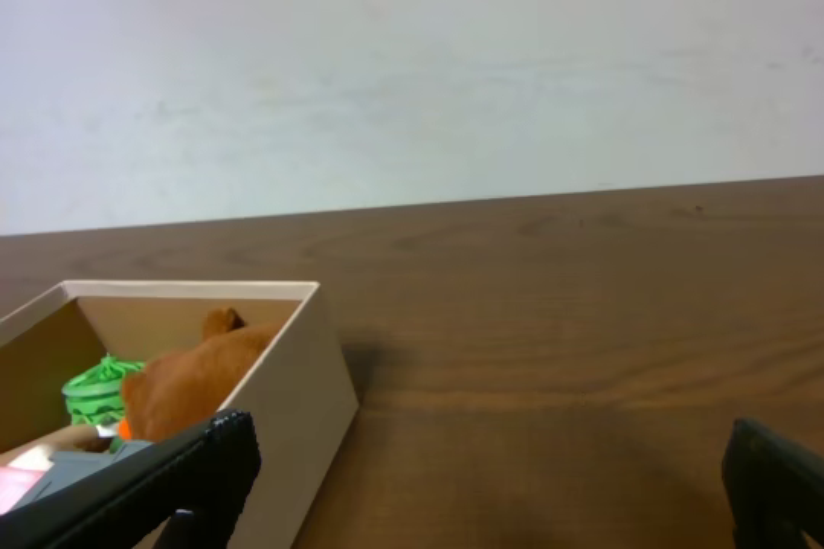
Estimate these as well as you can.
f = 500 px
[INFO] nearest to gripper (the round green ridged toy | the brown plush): the brown plush
